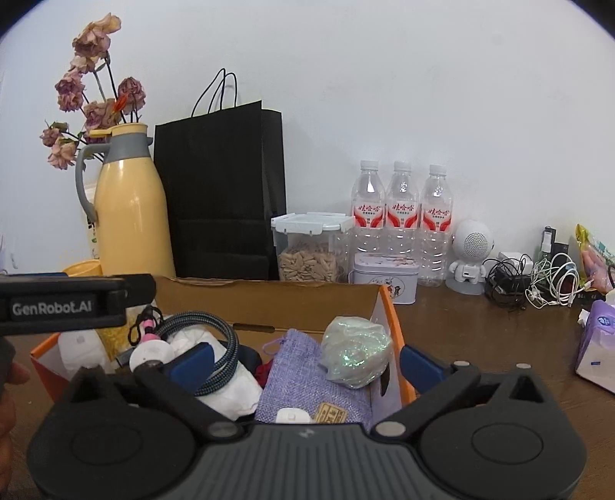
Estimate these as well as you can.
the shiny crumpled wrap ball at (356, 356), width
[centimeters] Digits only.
6
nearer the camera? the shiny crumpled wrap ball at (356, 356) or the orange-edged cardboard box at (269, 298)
shiny crumpled wrap ball
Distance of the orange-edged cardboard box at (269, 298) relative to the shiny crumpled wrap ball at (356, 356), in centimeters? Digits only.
17
